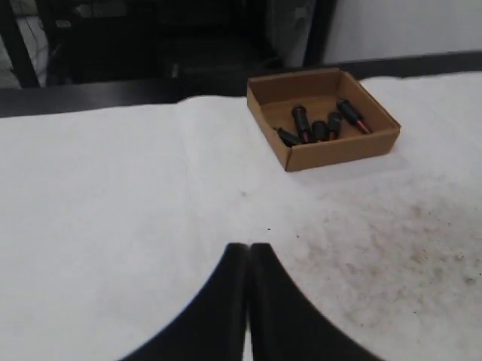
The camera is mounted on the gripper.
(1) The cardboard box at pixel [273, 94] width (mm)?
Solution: 168
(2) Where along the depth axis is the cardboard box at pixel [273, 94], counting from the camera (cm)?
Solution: 55.2
